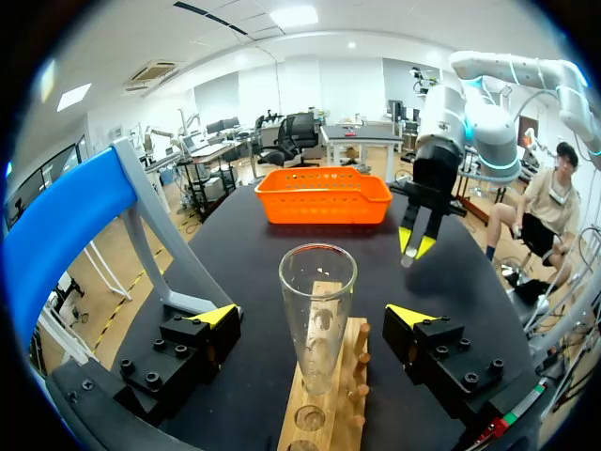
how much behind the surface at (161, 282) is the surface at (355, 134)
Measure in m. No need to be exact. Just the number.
1.3
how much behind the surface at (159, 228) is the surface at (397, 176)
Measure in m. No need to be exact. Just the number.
2.6
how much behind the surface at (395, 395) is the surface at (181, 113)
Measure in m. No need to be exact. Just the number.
1.8
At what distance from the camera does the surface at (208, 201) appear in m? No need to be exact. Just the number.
2.3
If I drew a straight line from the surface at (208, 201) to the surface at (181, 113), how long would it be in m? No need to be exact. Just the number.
1.4
